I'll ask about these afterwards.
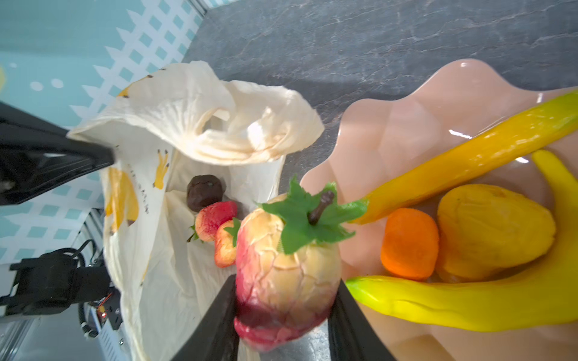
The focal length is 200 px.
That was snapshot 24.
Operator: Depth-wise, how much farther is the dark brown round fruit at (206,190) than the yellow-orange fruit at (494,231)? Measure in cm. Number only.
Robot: 19.8
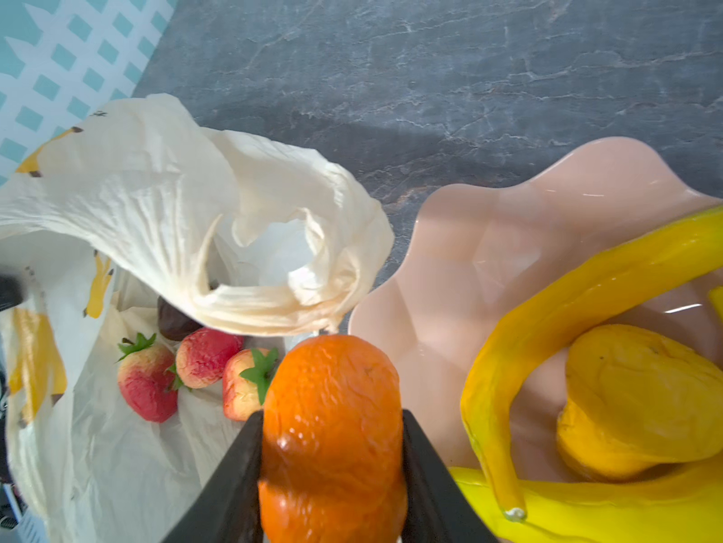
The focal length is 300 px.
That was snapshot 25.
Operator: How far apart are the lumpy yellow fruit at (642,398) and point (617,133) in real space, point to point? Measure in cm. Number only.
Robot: 19.6
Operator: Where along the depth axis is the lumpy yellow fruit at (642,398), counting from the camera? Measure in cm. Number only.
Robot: 15.7
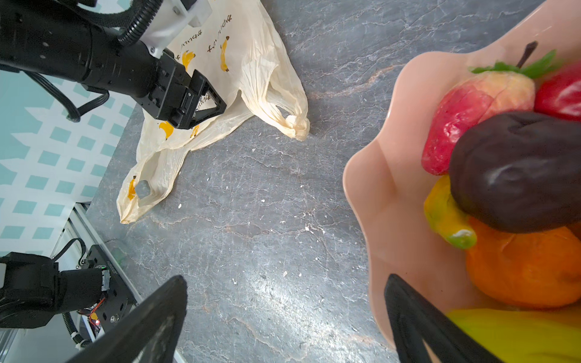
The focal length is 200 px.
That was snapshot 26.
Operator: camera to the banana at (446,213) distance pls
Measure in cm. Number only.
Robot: 13.9
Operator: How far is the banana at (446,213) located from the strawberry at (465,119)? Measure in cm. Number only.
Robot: 6.1
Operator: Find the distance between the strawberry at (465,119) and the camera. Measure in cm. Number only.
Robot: 13.7
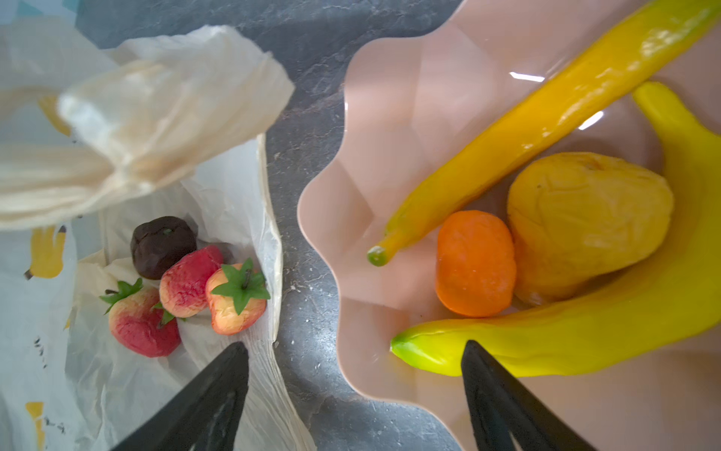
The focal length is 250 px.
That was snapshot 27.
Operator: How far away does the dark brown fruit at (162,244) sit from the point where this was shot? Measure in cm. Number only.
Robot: 26.0
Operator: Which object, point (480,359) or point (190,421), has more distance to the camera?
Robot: point (480,359)
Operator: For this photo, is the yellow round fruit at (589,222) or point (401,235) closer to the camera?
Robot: yellow round fruit at (589,222)
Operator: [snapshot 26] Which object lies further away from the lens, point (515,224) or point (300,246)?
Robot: point (300,246)
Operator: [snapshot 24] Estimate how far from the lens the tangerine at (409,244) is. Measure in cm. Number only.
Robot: 17.3
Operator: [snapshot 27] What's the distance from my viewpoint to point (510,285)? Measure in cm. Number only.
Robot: 13.5
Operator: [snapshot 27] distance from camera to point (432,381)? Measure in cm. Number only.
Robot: 15.5
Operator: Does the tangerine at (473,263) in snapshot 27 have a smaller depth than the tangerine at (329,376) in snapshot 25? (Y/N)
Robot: N
